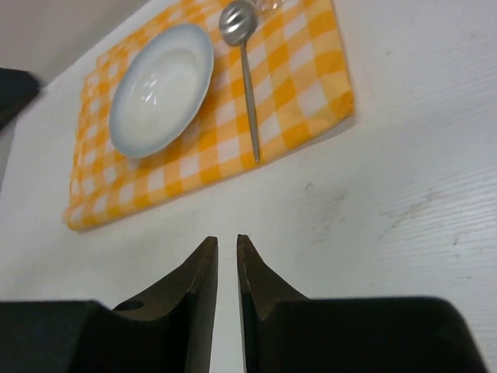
Camera distance of the bowl at (163, 88)?
[A] 0.887 meters
[B] 0.212 meters
[C] 0.433 meters
[D] 1.818 meters
[C]
Does reaching the bowl at (163, 88) mean moving the hand left or right?
[A] left
[B] right
[A]
Along the gripper's pointing direction, how far is the fingertip plane from the silver spoon at (238, 20)?
[A] 0.918 meters
[B] 0.317 meters
[C] 0.539 meters
[B]
Are you pointing at the silver spoon at (238, 20) closely enough that the miss is under 0.04 meters?
[A] No
[B] Yes
[B]
